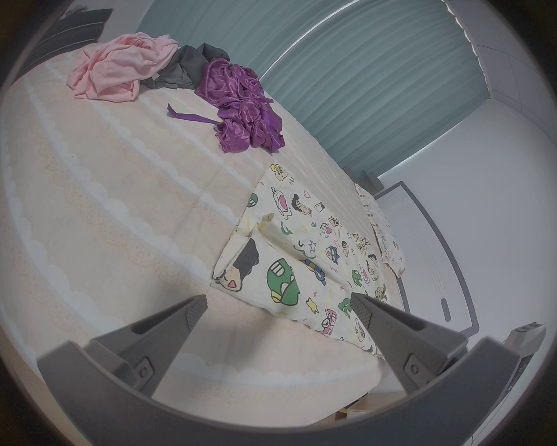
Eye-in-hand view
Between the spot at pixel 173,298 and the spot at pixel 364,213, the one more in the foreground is the spot at pixel 173,298.
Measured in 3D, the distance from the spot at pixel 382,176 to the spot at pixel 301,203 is 71.2 inches.
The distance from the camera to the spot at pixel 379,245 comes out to 30.9 inches.
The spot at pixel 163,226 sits 4.6 inches from the camera.
